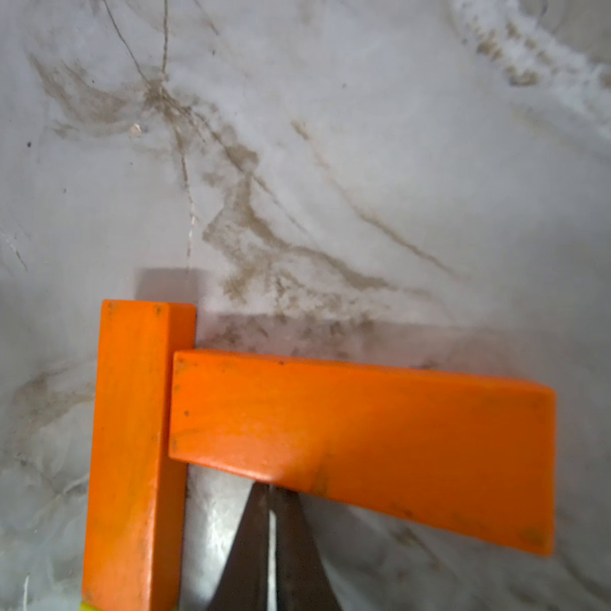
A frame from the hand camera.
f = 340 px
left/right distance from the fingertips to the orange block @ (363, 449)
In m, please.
0.020 m to the right
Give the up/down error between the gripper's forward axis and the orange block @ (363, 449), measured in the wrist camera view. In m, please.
0.026 m up
